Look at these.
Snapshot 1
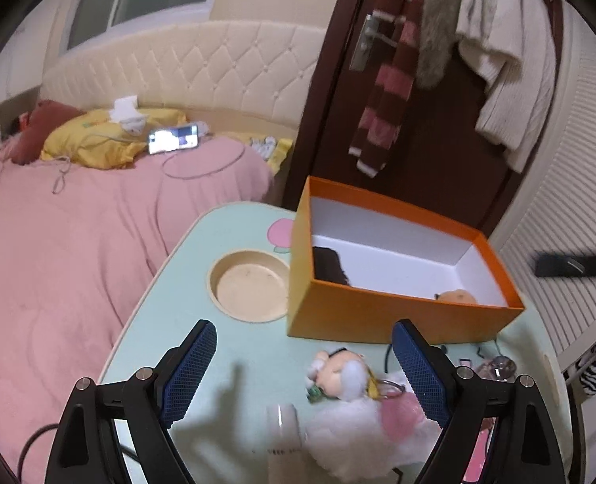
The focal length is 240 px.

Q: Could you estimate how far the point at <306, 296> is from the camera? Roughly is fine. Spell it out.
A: one hundred thirty-five millimetres
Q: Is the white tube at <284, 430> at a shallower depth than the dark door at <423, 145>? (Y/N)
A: Y
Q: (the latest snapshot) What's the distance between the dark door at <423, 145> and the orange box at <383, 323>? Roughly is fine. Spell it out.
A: six hundred ninety millimetres
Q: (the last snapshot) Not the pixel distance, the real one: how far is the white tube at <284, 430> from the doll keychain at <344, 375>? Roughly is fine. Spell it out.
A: forty-seven millimetres
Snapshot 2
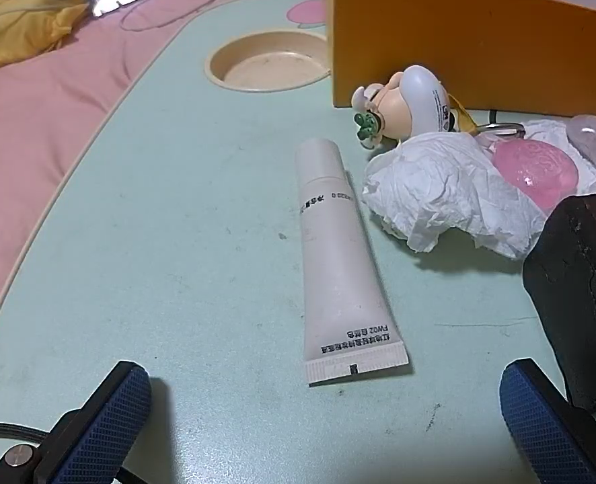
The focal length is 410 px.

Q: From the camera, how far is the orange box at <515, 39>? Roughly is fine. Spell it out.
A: one hundred forty-eight millimetres
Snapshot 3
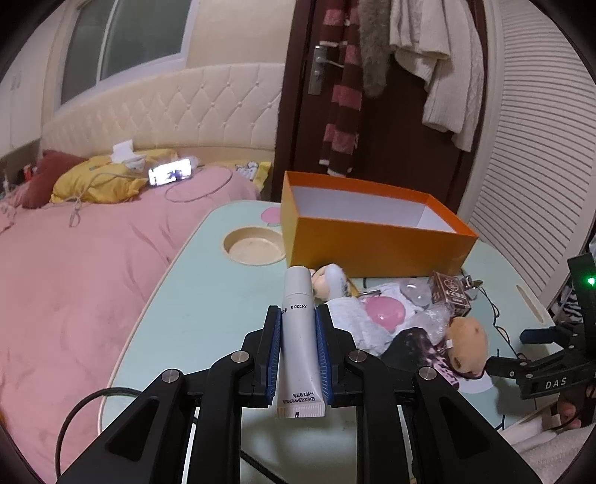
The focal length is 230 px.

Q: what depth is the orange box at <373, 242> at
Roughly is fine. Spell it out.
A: two hundred three millimetres
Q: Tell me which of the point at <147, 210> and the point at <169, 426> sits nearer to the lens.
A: the point at <169, 426>
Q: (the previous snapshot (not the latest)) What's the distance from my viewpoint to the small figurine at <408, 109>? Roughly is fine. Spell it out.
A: one hundred forty-six millimetres
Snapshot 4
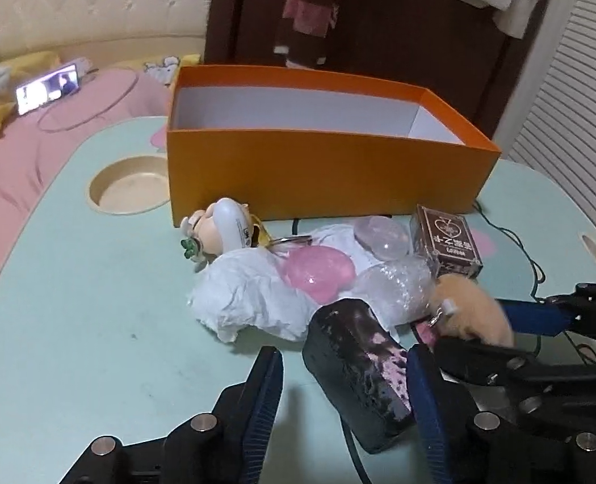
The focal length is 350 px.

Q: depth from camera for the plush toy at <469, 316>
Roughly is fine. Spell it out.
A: one hundred forty-seven millimetres
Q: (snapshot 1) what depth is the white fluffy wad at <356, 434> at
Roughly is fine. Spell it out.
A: ninety-eight millimetres
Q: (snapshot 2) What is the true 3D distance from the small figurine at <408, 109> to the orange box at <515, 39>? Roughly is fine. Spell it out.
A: sixty-seven millimetres
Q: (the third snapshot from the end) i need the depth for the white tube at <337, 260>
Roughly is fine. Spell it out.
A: one hundred twenty-one millimetres
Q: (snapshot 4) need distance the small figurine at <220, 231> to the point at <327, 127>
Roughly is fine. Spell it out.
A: one hundred ninety-three millimetres
